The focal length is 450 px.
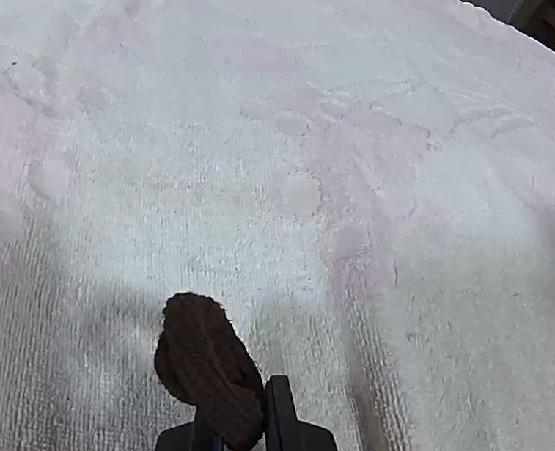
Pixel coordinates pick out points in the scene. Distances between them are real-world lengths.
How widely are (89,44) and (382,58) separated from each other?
198 mm

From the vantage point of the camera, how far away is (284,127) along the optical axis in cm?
21.0

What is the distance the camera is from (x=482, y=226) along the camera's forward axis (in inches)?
8.15

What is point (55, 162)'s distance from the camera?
16.7 centimetres

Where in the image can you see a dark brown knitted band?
(209, 358)

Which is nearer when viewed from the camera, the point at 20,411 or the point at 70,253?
the point at 20,411

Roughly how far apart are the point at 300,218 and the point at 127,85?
0.111 metres

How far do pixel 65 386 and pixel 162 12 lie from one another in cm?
25.2

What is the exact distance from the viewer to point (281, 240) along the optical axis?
17.0cm

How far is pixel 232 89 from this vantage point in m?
0.225

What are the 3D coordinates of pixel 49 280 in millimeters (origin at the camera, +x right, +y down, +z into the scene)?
(-76, 17, 137)

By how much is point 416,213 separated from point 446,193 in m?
0.028

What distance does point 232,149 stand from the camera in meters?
0.194

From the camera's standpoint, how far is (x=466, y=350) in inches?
6.33

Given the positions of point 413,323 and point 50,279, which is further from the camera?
point 413,323

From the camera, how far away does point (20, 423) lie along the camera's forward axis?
0.104 metres

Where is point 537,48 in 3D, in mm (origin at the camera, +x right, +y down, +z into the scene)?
(387, -270, 549)

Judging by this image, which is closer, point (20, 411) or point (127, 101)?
point (20, 411)
